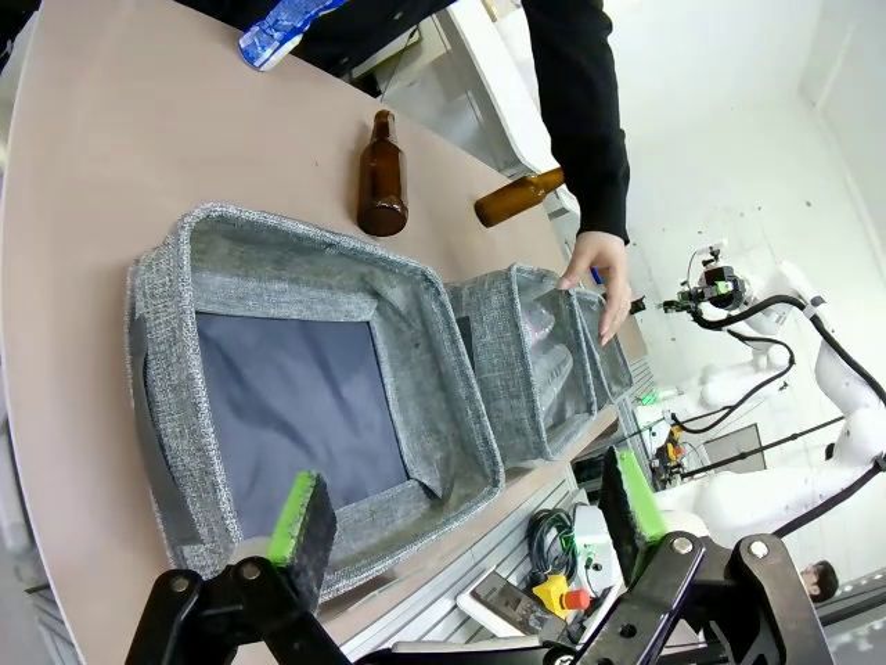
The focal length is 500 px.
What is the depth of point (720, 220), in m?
3.017
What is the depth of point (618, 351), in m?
1.081
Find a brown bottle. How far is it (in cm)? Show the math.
Position in the image: (382, 211)
Opposite edges: (360, 173), (404, 173)
Span in the image = 404 - 360 = 44 px
Actual span ≈ 4.9 cm
Distance from the camera = focal length · actual span / span in the image = 500 · 4.9 / 44 = 55.7 cm
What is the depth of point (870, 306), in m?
2.418
